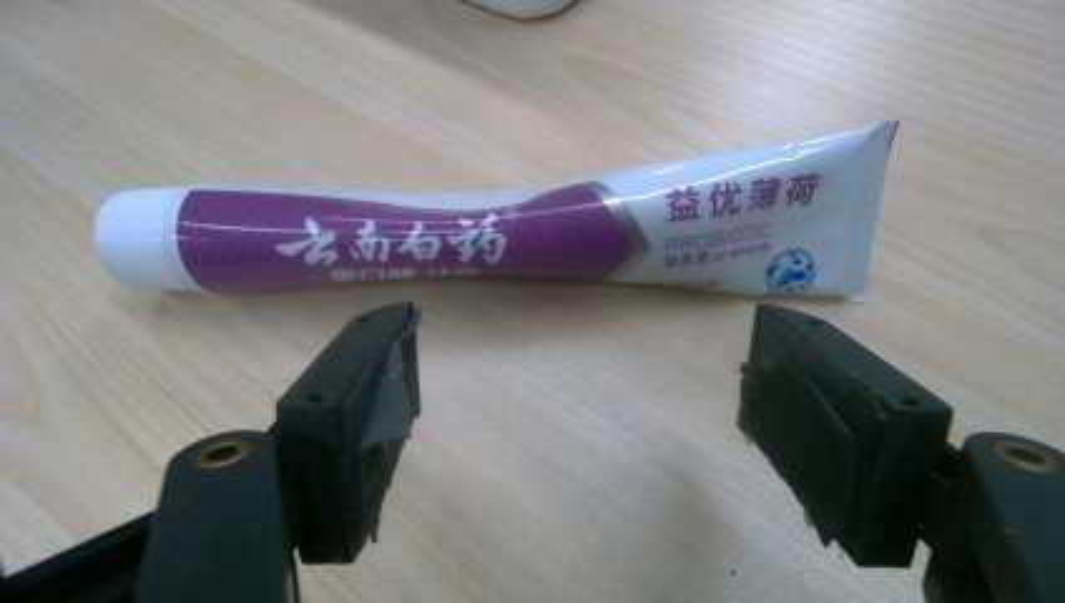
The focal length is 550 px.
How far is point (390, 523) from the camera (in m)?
0.123
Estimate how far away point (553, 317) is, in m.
0.148
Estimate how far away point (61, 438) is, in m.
0.135
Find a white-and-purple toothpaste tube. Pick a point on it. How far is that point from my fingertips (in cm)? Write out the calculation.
Where the fingertips would meet: pixel (574, 343), depth: about 11.2 cm
White-and-purple toothpaste tube: pixel (503, 232), depth: about 12.6 cm
Ahead = object depth - fingertip depth = 12.6 - 11.2 = 1.4 cm
Right of the fingertips: about -1.5 cm
Down from the fingertips: about -2.5 cm
Total distance = sqrt(ahead^2 + right^2 + down^2) = sqrt(1.4^2 + (-1.5)^2 + (-2.5)^2) = 3.2 cm
